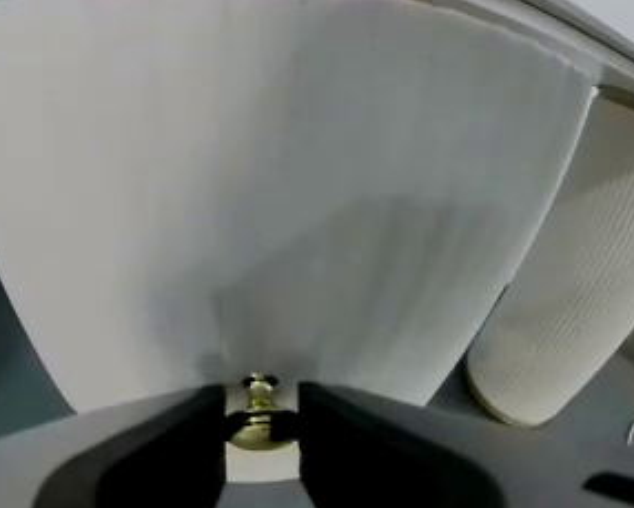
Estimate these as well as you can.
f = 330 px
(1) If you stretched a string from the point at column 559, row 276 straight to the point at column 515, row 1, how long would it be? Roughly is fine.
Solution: 56 centimetres
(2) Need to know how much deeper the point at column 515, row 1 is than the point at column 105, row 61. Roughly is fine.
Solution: 12 centimetres
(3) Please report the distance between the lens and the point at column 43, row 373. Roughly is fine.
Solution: 55 centimetres
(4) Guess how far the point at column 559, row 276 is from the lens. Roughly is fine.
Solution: 59 centimetres
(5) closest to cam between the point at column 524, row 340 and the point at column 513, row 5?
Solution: the point at column 513, row 5
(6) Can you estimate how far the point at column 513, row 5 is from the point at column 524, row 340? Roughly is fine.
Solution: 64 centimetres
